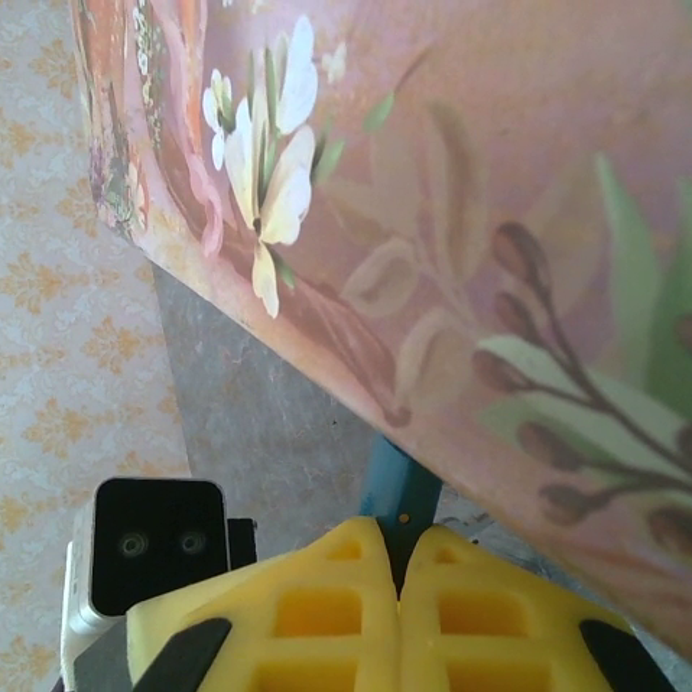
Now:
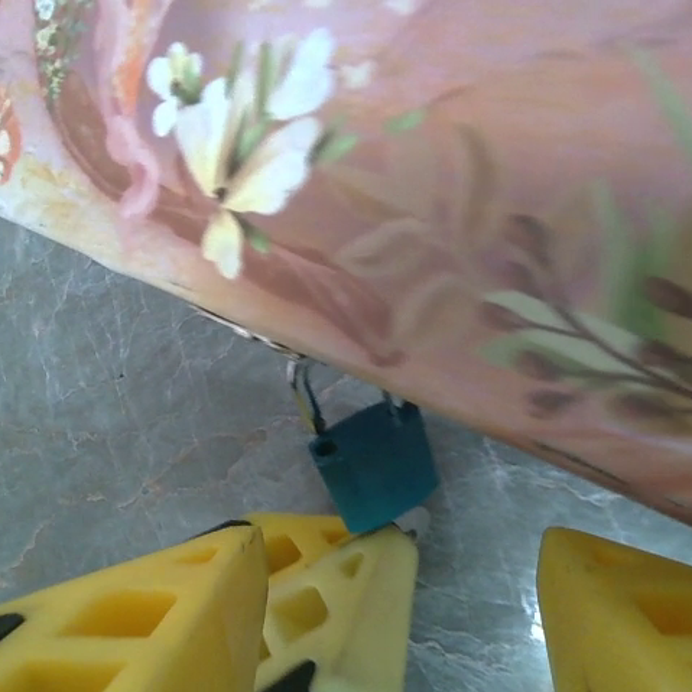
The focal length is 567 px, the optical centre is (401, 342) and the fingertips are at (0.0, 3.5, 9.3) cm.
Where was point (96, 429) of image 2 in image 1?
[322, 467]
